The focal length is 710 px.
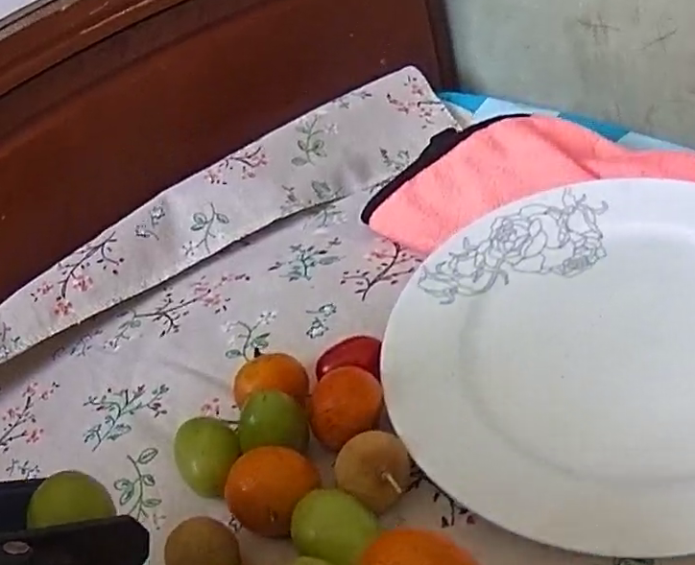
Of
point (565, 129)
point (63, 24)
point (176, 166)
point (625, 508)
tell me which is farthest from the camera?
point (176, 166)

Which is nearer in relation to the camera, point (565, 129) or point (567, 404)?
point (567, 404)

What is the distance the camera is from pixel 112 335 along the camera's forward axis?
0.399 meters

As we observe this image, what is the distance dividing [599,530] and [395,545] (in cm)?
10.0

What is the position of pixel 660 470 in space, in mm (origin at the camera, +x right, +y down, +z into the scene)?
(106, 61, 219)

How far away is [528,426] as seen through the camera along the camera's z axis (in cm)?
25.2

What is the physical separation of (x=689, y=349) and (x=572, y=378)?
0.049 m

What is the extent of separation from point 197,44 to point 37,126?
4.34 inches

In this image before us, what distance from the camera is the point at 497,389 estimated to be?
0.270m

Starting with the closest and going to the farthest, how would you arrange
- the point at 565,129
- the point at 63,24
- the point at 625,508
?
1. the point at 625,508
2. the point at 63,24
3. the point at 565,129

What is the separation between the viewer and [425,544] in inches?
5.19

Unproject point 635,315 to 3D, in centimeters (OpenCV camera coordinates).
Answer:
(11.9, 1.1, 28.1)

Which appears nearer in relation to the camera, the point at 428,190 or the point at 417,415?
the point at 417,415

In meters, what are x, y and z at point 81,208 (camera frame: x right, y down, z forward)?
(-0.164, -0.050, 0.420)

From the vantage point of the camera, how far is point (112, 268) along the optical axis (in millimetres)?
407

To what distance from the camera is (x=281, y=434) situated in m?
0.258

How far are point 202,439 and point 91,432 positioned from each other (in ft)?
0.301

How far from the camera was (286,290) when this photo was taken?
37.7 cm

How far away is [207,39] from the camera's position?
433 millimetres

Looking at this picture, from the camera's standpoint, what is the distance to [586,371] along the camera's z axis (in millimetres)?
265

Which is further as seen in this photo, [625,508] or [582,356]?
[582,356]

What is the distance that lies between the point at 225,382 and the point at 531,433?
146 millimetres

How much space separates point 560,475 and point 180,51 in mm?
339
